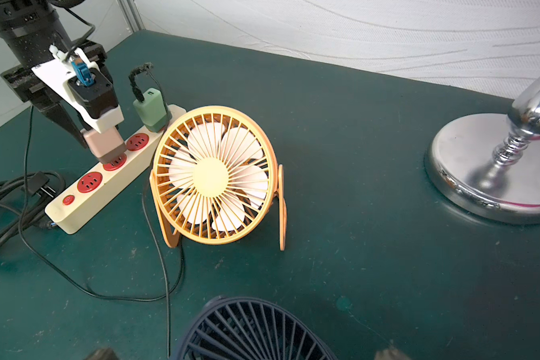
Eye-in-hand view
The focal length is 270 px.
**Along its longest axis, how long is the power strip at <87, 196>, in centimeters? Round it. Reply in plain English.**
Estimated 19 centimetres.

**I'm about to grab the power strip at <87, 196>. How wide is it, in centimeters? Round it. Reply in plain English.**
Just about 6 centimetres.

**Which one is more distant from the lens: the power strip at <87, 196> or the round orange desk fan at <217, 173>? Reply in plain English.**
The more distant is the power strip.

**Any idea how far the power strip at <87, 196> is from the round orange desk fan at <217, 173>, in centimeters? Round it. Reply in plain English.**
The distance is about 22 centimetres.

